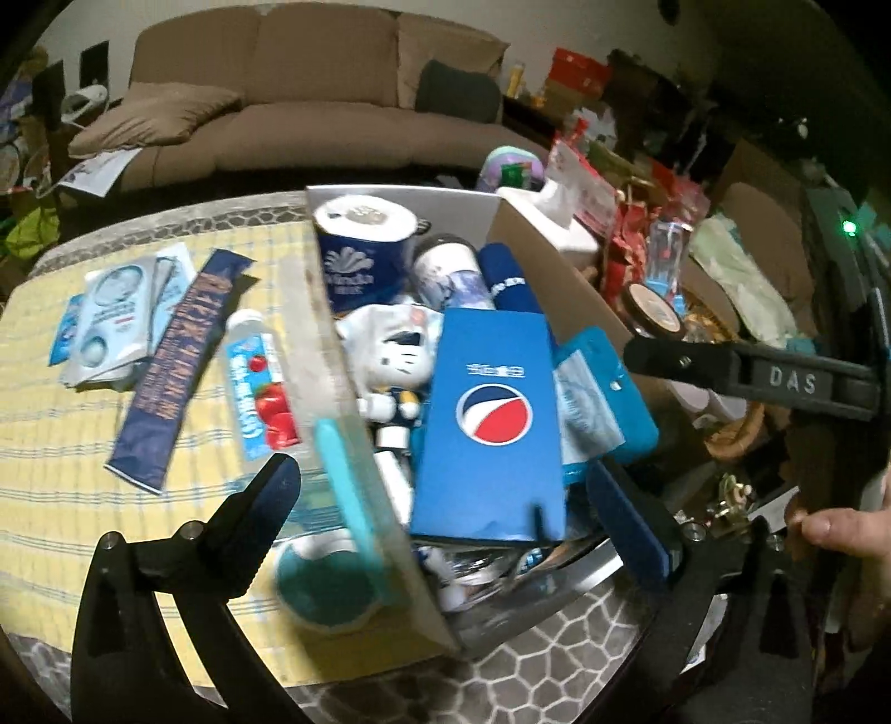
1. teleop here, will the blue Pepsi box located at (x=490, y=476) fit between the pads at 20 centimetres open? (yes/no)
yes
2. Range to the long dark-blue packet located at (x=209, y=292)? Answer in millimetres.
287 millimetres
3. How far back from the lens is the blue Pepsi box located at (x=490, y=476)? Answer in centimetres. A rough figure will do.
17 centimetres
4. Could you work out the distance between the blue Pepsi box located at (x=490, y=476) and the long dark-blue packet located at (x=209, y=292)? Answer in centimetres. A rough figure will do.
32 centimetres
